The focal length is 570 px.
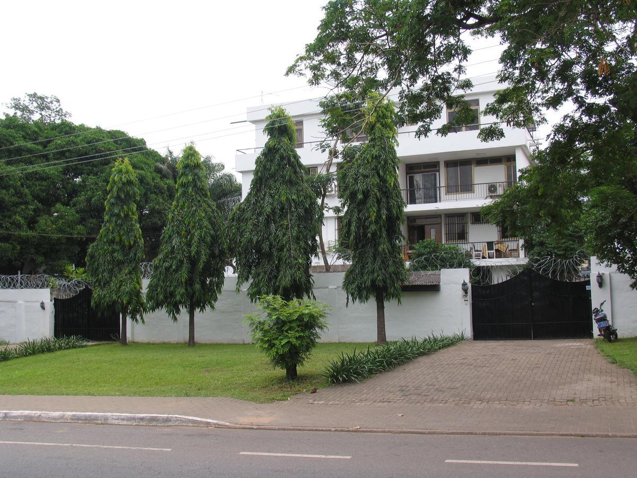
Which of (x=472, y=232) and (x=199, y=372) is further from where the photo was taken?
(x=472, y=232)

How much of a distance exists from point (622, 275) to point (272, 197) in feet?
35.6

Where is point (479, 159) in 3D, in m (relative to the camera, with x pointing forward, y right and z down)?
(29.84, 8.38, -4.14)

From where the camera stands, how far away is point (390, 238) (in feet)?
59.7

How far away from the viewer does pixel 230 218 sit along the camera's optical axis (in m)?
19.5

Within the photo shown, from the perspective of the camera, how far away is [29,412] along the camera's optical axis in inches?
424

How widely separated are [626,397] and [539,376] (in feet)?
7.17

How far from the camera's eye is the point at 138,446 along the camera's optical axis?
816 centimetres

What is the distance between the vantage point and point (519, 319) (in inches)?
709

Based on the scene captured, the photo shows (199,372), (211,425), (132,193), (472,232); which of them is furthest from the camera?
(472,232)

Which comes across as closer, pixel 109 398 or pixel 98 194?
pixel 109 398

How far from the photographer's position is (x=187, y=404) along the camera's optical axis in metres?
11.1

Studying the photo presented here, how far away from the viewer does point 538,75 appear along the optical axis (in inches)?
449

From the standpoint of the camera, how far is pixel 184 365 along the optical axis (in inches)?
619

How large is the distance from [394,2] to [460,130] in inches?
711

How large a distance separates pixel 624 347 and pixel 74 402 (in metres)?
13.2

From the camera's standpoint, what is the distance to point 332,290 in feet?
66.5

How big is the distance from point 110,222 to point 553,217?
15887 mm

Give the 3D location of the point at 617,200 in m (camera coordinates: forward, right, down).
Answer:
(11.01, 5.75, -0.74)

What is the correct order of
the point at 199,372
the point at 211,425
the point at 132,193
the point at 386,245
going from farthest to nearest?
the point at 132,193
the point at 386,245
the point at 199,372
the point at 211,425

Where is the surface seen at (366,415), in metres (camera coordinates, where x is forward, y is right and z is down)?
(9.88, 0.82, 3.05)

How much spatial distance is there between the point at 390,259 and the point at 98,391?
30.2 feet

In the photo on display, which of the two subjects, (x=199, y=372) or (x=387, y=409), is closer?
(x=387, y=409)
